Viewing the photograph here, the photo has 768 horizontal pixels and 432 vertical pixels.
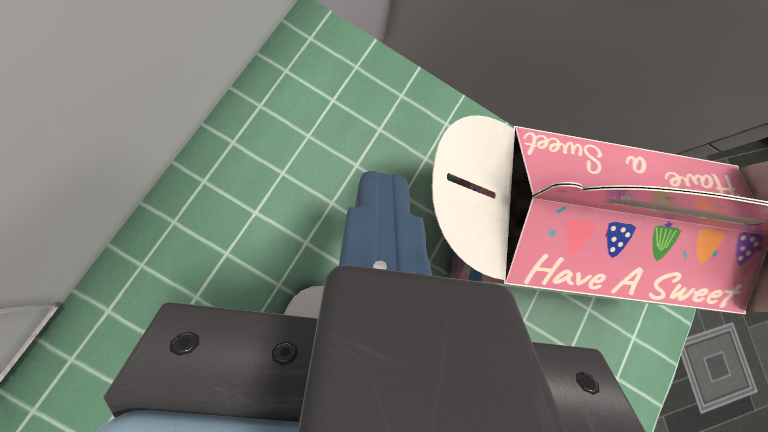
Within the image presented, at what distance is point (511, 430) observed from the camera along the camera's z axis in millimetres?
39

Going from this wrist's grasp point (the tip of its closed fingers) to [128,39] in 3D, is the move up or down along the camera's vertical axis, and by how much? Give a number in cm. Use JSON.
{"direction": "up", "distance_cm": 6.9}

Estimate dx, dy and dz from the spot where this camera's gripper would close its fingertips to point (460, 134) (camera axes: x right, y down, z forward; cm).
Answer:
(3.5, -2.7, -0.8)

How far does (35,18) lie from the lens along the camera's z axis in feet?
0.39

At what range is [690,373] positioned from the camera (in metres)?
1.03

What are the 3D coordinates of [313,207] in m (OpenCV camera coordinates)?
(-0.048, -0.006, 0.239)

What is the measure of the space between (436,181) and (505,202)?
0.05 m

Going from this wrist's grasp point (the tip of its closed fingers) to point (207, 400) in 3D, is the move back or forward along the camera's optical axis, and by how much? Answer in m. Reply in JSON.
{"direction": "back", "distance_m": 0.102}

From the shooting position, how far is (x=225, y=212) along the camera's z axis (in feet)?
0.76

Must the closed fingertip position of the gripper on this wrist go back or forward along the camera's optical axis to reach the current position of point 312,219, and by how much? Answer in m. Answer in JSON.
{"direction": "forward", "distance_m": 0.080}

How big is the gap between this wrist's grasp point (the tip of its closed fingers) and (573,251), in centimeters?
9.4

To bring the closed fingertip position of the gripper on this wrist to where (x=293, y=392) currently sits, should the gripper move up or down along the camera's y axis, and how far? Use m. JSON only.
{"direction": "down", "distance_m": 0.037}

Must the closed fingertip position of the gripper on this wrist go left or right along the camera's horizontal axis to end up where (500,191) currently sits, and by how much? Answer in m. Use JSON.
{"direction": "right", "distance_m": 0.058}

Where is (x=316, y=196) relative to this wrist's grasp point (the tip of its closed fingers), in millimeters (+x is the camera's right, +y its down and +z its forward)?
(-44, -6, 82)

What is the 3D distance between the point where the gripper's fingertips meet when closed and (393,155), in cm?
10.1

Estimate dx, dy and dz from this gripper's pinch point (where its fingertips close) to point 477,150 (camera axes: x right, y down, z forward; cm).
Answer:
(4.4, -2.2, 0.0)

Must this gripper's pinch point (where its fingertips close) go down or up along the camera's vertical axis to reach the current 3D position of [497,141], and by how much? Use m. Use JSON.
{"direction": "up", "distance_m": 0.028}

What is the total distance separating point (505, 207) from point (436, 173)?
50 millimetres

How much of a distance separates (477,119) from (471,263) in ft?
0.21

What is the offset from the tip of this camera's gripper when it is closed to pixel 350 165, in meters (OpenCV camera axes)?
(-0.022, -0.028, 0.089)
